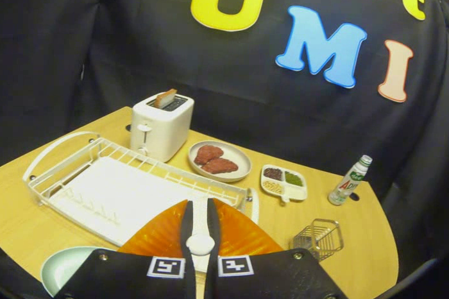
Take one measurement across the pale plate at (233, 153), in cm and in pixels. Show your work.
Real size ~ 20.3 cm
Edge pixels: (188, 151), (249, 171)
Size in pixels = sqrt((249 - 188)**2 + (171 - 151)**2) = 64 px
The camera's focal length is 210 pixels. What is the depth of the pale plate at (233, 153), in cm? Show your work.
Distance from the camera = focal length * real size / size in pixels = 210 * 20.3 / 64 = 66.6 cm
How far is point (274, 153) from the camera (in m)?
0.849
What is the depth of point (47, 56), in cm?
68.4
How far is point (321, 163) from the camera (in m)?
0.807
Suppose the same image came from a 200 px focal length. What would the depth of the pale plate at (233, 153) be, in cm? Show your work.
Distance from the camera = focal length * real size / size in pixels = 200 * 20.3 / 64 = 63.4 cm
